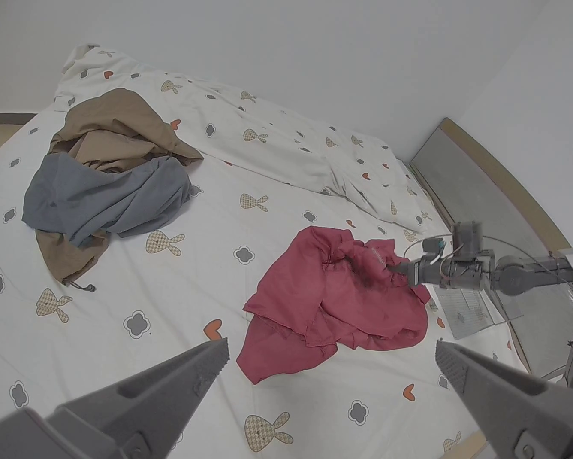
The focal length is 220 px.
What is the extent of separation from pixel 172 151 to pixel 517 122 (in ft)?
5.202

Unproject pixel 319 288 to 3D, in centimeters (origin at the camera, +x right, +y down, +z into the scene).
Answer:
(6.8, 12.7, 46.5)

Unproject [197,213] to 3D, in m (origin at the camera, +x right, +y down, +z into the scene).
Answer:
(-0.220, -0.039, 0.543)

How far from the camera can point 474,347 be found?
1.670 feet

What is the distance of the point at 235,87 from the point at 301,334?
3.538ft

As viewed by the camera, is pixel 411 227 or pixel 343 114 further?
pixel 343 114

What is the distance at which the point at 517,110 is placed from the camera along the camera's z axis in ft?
2.394

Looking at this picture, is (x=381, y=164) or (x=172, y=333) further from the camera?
(x=381, y=164)

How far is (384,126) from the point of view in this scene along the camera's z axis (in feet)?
3.835

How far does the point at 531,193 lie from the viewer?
66.6 centimetres

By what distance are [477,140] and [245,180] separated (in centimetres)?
135.9

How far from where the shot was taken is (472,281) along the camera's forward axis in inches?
11.86

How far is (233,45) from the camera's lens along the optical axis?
833mm

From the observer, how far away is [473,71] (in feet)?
2.820

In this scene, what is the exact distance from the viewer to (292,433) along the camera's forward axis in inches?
11.61

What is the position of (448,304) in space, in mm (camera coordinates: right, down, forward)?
(508, 242, 566)

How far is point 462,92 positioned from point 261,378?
1.693 metres

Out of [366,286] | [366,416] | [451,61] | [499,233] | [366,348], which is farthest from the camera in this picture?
[451,61]

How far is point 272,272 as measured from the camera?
0.464 m

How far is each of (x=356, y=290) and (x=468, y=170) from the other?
1.047 meters

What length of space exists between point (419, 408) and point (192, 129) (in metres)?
1.053

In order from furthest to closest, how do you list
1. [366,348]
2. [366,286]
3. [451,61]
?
[451,61] > [366,286] > [366,348]

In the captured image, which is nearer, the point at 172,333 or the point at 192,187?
the point at 172,333
